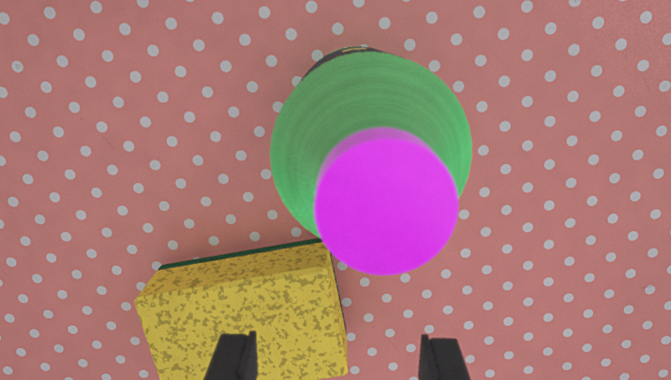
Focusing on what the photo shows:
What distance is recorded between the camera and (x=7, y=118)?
252mm

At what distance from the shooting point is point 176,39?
241mm

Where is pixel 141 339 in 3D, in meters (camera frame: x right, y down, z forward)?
(-0.112, 0.087, 0.290)

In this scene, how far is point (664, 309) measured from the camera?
0.28m

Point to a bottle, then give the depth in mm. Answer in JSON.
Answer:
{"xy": [373, 170], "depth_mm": 101}

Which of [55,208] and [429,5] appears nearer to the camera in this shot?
[429,5]

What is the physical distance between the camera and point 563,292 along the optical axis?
28.1cm

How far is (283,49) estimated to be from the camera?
24.2cm

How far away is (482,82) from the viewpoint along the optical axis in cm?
24.7

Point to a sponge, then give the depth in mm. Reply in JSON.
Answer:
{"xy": [243, 302], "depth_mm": 239}

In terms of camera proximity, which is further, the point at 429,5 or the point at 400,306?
the point at 400,306

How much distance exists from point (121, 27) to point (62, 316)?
166 mm

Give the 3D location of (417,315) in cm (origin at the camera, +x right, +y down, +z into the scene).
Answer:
(4.7, 7.1, 28.5)

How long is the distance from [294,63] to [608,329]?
9.12 inches

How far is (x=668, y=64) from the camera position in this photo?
24.4cm

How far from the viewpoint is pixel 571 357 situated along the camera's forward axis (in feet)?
0.96

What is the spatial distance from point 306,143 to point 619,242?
0.22 metres
